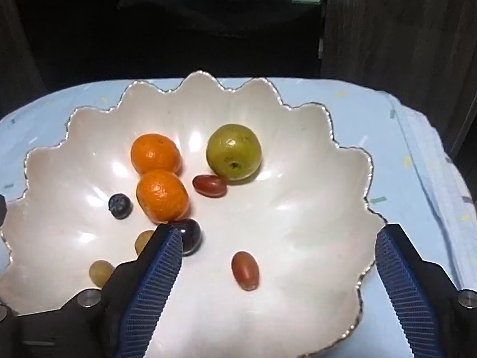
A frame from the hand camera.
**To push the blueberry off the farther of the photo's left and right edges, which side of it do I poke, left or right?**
left

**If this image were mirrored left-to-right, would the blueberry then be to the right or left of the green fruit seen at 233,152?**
right

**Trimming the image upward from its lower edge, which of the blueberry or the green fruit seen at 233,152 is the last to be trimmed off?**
the green fruit

